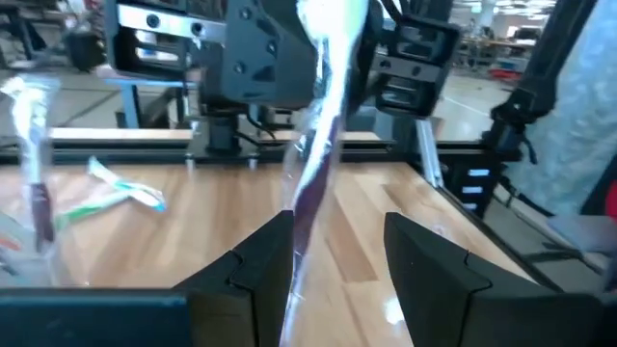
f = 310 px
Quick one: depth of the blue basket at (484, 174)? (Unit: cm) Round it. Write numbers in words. Not visible.
